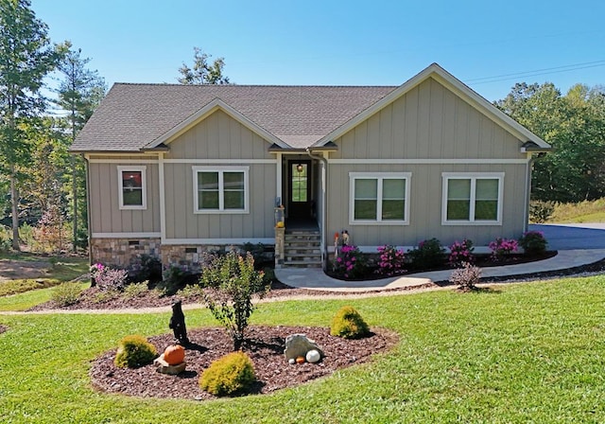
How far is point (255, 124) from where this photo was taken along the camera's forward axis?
1311cm

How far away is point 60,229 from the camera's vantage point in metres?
26.6

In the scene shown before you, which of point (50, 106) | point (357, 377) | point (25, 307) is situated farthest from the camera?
point (50, 106)

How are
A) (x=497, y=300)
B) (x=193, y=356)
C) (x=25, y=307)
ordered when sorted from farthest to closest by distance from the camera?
1. (x=25, y=307)
2. (x=497, y=300)
3. (x=193, y=356)

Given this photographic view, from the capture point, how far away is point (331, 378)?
518cm

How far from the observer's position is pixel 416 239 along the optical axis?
12711 millimetres

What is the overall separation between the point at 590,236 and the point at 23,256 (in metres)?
26.7

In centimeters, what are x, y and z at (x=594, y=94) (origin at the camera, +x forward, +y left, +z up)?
(5625, -3761, 1518)

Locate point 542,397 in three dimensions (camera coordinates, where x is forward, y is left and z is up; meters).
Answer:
(4.39, -2.41, -1.86)

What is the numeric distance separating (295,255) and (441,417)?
9.25 m

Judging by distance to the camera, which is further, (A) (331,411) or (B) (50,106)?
(B) (50,106)

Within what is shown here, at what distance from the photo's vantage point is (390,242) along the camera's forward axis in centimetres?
1272

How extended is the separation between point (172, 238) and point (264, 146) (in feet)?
13.1

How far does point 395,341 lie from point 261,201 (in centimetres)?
808

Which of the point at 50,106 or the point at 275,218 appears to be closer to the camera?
the point at 275,218

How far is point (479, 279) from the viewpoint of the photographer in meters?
10.1

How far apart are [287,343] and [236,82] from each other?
3224 cm

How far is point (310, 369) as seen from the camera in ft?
18.2

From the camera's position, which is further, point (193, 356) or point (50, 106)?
point (50, 106)

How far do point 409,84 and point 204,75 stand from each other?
26.1 metres

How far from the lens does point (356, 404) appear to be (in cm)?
442

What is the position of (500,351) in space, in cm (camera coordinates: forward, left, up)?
(551, -250, -176)

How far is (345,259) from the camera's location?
1213 centimetres
